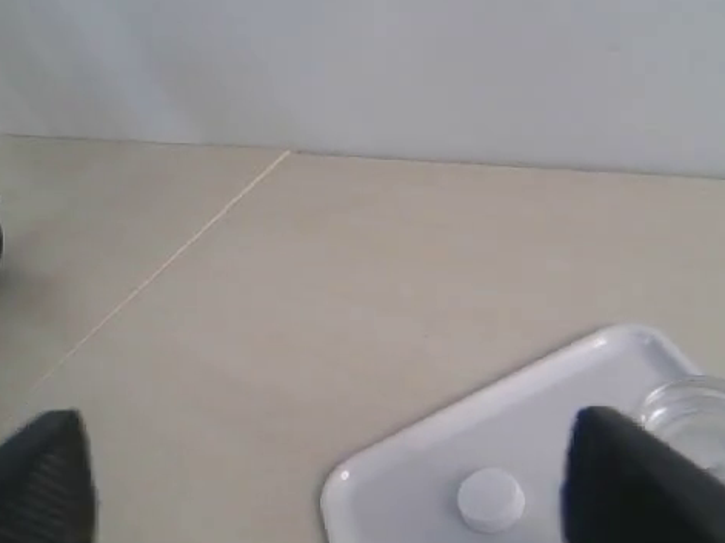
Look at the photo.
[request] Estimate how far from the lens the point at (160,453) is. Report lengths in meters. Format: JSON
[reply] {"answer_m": 0.710}
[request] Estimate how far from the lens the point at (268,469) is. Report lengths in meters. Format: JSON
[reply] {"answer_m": 0.632}
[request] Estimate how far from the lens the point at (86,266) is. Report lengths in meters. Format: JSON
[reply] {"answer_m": 1.107}
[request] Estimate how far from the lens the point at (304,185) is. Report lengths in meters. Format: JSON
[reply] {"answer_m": 0.997}
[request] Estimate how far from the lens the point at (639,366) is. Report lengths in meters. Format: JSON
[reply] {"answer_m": 0.549}
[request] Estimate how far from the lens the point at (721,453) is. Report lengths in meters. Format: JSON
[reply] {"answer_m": 0.230}
